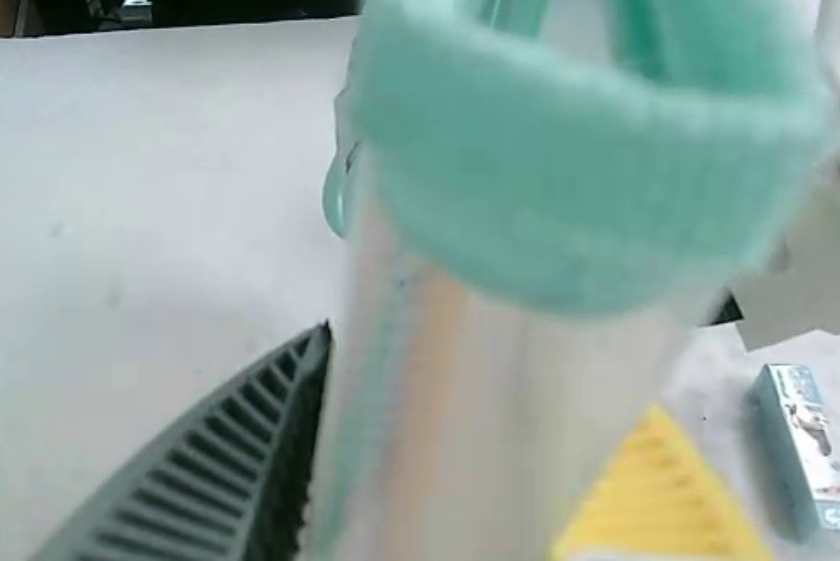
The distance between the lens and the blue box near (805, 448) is 0.242 m.
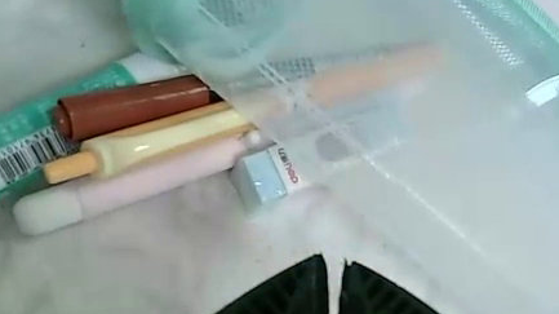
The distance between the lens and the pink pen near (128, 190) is 0.156 m.
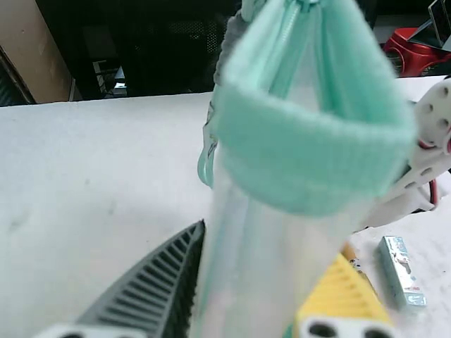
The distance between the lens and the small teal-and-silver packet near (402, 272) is 0.243 m.
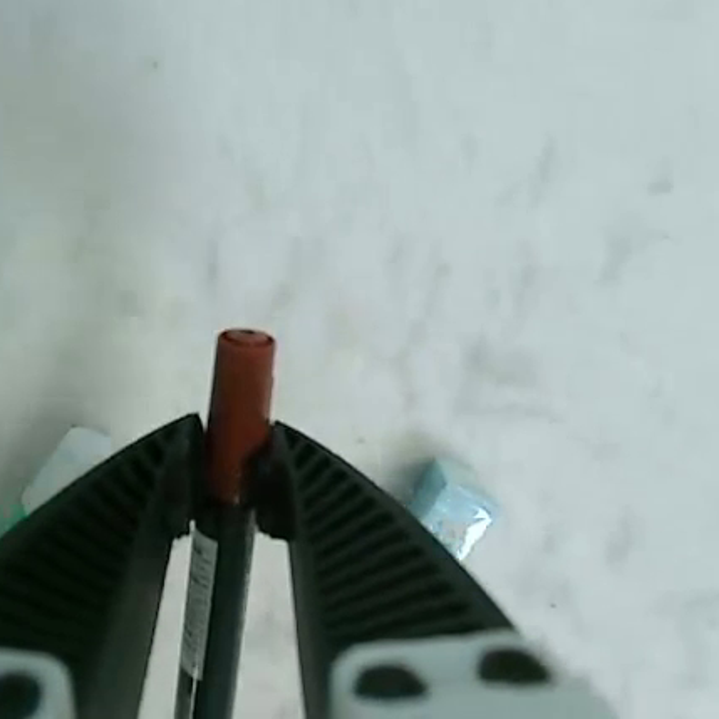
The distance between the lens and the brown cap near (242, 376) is 0.127 m.
